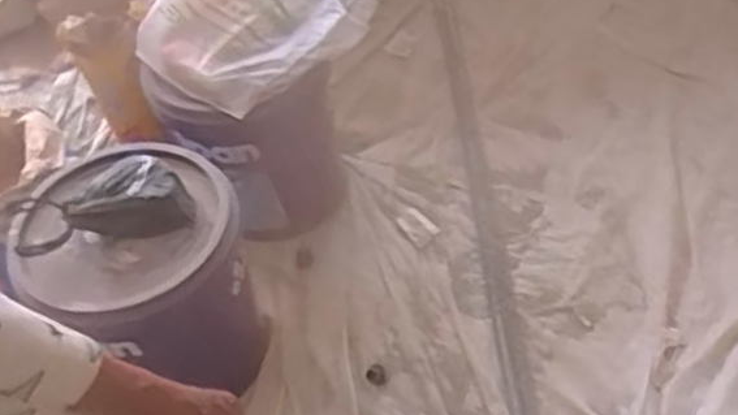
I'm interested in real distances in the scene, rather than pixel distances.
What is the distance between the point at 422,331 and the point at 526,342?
0.590 feet

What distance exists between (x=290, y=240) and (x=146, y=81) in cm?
37.2

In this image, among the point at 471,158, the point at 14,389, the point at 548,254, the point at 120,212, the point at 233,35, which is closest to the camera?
the point at 14,389

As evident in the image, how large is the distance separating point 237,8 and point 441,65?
1.984ft

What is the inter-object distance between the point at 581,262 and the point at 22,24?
132.0 cm

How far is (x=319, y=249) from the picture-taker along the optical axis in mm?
1528

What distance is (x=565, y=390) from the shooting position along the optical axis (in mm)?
1304

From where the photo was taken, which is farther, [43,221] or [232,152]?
[232,152]

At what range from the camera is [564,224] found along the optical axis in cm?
150.1

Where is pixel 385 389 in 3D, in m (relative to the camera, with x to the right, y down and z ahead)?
(0.030, 0.299, 1.351)

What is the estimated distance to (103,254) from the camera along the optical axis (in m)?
1.167

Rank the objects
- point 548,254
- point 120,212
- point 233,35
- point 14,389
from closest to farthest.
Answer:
1. point 14,389
2. point 120,212
3. point 233,35
4. point 548,254

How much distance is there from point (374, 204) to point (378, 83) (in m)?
0.322

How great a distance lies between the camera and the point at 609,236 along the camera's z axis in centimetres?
147.7

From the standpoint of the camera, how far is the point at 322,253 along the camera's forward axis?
4.988ft

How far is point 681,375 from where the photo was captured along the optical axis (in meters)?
1.293

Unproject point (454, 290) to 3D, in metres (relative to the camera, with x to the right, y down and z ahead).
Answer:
(0.156, 0.149, 1.459)

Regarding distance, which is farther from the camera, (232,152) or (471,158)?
(471,158)

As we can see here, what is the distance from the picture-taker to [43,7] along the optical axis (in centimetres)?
192.5

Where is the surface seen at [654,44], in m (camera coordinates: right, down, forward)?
(0.630, -0.360, 1.753)

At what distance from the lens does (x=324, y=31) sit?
1.335 m

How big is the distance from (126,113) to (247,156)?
10.64 inches

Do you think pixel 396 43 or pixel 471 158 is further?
pixel 396 43
